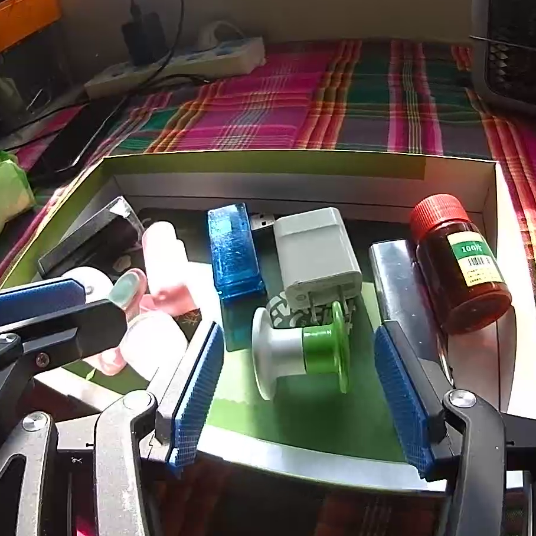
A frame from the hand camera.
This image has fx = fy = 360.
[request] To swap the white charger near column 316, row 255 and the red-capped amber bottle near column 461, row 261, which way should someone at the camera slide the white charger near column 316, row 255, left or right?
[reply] Right
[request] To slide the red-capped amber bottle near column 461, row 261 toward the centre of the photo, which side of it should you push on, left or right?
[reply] Right
